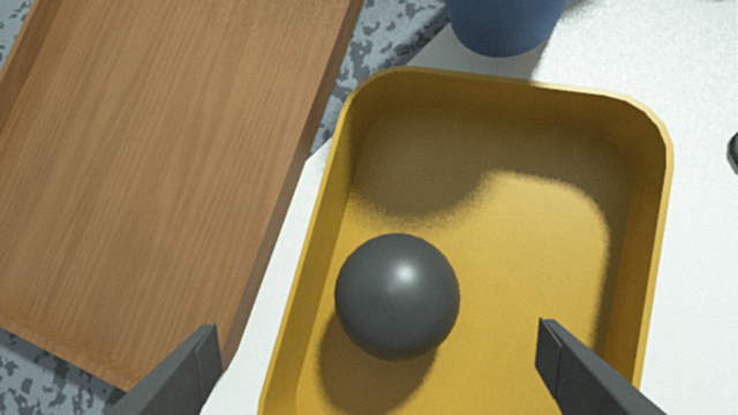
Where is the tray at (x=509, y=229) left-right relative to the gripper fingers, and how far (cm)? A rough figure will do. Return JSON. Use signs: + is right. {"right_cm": 6}
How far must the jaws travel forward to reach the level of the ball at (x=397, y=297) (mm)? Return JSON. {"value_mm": 25}
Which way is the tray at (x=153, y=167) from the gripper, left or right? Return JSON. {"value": "left"}
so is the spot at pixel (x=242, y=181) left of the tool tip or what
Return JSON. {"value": true}
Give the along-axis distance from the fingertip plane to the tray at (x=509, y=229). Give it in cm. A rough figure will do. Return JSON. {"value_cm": 8}
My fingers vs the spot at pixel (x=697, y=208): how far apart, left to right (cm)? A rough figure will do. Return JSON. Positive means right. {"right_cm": 14}
